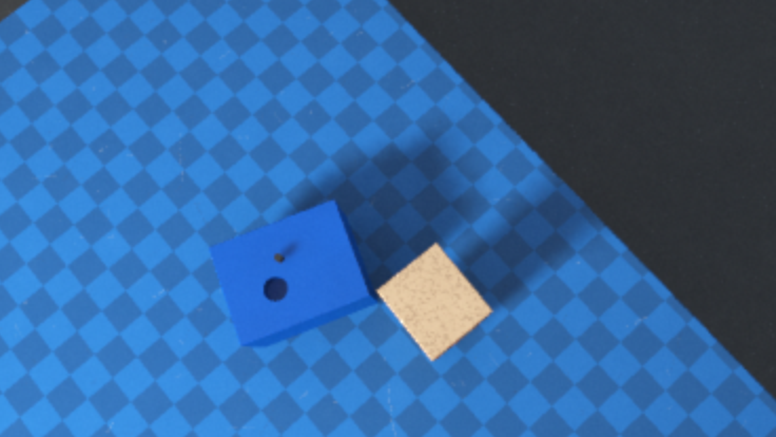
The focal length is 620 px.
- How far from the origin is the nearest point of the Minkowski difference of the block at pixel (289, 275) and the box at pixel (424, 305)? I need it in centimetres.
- ~2.0 centimeters
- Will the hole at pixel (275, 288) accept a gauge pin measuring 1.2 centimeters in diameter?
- yes
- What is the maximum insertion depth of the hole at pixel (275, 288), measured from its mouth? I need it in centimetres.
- ~1.5 centimeters
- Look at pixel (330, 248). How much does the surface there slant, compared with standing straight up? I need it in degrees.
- ~90°
